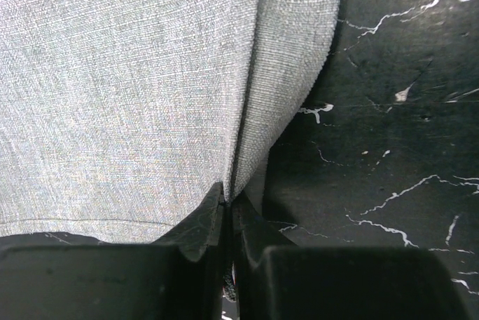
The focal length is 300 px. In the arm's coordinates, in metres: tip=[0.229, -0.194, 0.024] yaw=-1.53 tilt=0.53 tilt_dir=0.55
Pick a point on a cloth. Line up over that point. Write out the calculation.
Cloth: at (126, 88)
Going straight down, the gripper lands at: (234, 180)
Error right in the image ≈ -0.057 m
Error up in the image ≈ 0.045 m
Image right, in the arm's axes = (cos(yaw), sin(yaw)) = (cos(-1.53), sin(-1.53)) = (0.041, -0.999)
Image up, in the arm's axes = (-sin(yaw), cos(yaw)) = (0.999, 0.041)
Move = error right · image right + error up · image up = -0.057 · (0.041, -0.999) + 0.045 · (0.999, 0.041) = (0.043, 0.059) m
Target = tip + move = (0.229, -0.194) + (0.043, 0.059) = (0.272, -0.135) m
Distance to move = √(0.043² + 0.059²) = 0.073 m
Lined up to begin with (within 0.02 m)? 0.073 ≥ 0.02, so no
